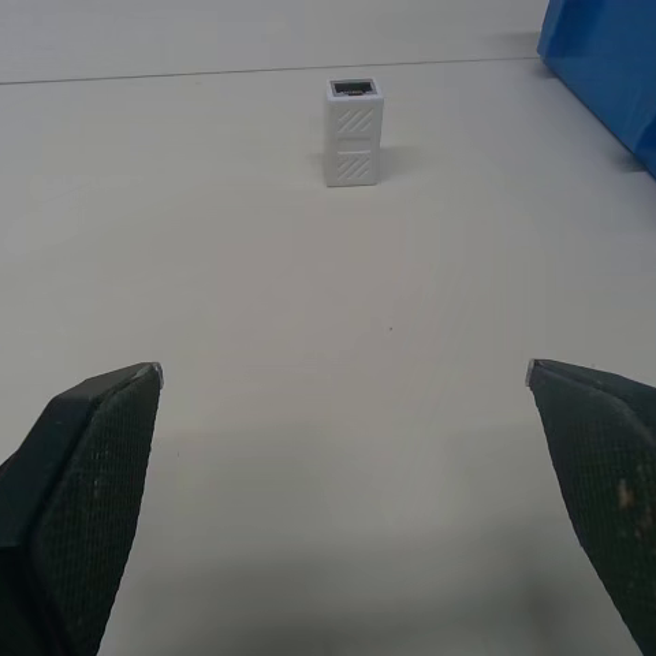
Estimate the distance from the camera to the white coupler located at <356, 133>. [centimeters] 19.6 cm
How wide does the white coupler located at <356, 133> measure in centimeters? 2.1 cm
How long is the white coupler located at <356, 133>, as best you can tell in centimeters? 3.9 cm
